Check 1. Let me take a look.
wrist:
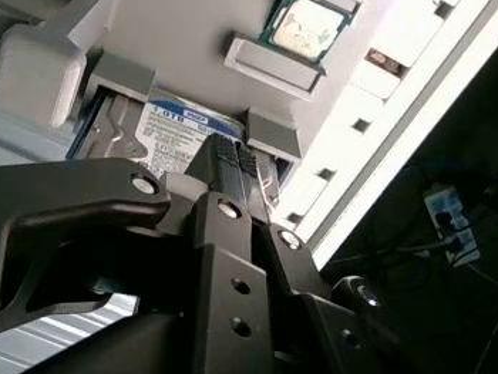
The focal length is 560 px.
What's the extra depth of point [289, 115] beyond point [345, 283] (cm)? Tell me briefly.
Roughly 22.8 cm.

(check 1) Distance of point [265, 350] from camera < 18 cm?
yes

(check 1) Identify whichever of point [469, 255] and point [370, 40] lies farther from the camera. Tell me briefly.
point [469, 255]

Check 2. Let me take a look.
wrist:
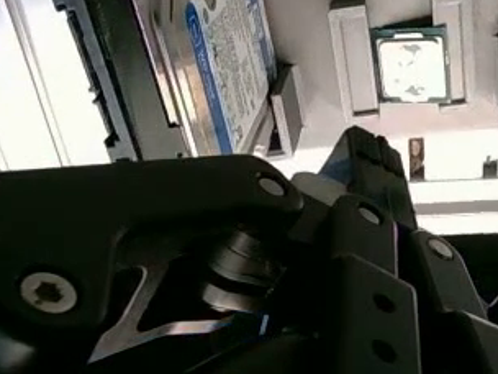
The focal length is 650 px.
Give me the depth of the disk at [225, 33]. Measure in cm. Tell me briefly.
It's roughly 24.1 cm from the lens.

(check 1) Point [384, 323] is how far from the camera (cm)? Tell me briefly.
Maybe 11.8 cm.

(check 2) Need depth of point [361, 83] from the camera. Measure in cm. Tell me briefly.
It's about 31.7 cm away.

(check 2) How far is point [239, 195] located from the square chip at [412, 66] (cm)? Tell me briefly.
Close to 22.3 cm.

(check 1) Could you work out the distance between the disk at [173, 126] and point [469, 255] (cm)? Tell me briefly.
About 126.8 cm apart.

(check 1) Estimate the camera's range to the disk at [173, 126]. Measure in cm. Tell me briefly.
Looks like 30.3 cm.

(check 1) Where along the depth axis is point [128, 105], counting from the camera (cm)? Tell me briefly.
That's 29.9 cm.

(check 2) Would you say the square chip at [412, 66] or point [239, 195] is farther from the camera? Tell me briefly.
the square chip at [412, 66]

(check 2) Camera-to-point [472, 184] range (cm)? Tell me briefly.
Around 35.2 cm.

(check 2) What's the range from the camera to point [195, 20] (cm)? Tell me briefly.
About 21.2 cm from the camera.

